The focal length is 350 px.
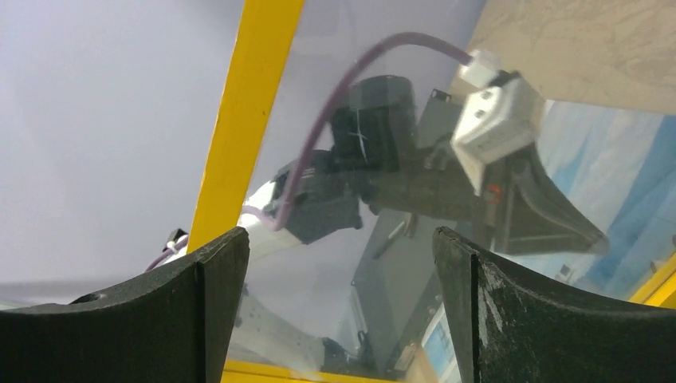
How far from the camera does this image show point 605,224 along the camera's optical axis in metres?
0.32

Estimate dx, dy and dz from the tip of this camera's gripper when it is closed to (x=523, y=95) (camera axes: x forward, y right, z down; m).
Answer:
(0.059, 0.110, -0.077)

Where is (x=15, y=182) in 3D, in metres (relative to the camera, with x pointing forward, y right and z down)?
(0.717, -0.689, -0.031)

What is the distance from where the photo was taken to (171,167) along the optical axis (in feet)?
2.48

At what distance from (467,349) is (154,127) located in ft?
2.56

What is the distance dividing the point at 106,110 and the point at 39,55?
5.48 inches

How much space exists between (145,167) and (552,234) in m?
0.77

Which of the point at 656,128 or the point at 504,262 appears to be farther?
the point at 656,128

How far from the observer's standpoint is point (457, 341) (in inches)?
4.69

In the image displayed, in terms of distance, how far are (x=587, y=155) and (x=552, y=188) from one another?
0.13 m

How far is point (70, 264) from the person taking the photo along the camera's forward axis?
0.79 meters

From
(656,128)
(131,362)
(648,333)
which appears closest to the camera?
(648,333)

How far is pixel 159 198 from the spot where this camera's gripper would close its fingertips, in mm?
748

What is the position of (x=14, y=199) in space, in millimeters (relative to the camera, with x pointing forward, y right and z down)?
(728, -702, 6)

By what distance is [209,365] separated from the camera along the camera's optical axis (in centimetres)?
10.5

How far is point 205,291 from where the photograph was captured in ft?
0.33

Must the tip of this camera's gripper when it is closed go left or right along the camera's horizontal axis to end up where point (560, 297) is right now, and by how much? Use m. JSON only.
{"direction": "right", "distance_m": 0.048}

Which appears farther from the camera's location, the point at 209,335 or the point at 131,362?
the point at 209,335

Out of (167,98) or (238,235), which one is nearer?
(238,235)

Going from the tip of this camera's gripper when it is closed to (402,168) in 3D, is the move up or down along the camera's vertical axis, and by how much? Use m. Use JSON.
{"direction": "up", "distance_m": 0.038}

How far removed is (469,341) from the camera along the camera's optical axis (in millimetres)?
109

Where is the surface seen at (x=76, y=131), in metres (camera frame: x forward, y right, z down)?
(0.703, -0.552, -0.136)

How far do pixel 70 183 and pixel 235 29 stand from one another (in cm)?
48.4

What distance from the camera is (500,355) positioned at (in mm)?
87

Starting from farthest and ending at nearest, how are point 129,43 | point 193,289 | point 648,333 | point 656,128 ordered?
point 129,43, point 656,128, point 193,289, point 648,333

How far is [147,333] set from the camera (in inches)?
2.88

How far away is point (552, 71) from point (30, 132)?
0.94 m
